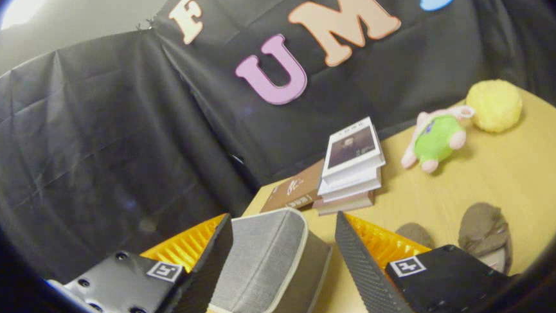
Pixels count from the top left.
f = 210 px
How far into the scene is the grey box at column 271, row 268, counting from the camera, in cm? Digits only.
27.3
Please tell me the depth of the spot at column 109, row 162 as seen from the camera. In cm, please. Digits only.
66.2
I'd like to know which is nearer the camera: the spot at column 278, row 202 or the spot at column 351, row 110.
spot at column 278, row 202
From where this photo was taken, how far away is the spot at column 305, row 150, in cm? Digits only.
103.5
